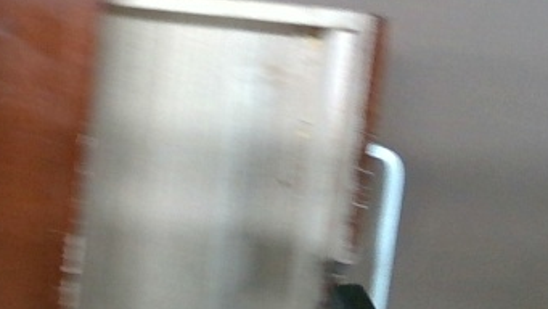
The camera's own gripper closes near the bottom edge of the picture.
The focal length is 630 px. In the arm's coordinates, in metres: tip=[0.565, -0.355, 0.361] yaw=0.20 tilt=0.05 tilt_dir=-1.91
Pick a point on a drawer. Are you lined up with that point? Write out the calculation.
Drawer: at (216, 200)
Going straight down, the gripper lands at: (181, 109)
Offset right in the picture ≈ 0.021 m
Offset up in the picture ≈ -0.061 m
Picture right, in the arm's axes = (cos(yaw), sin(yaw)) = (cos(0.20), sin(0.20)) = (0.980, 0.199)
Picture up, in the arm's axes = (-sin(yaw), cos(yaw)) = (-0.199, 0.980)
Move = offset right × picture right + offset up × picture up = 0.021 × (0.980, 0.199) + (-0.061) × (-0.199, 0.980) = (0.033, -0.056) m
Target = tip + move = (0.565, -0.355) + (0.033, -0.056) = (0.598, -0.411) m
Distance to move = √(0.033² + (-0.056)²) = 0.065 m
Lined up (within 0.02 m)? 0.065 ≥ 0.02, so no
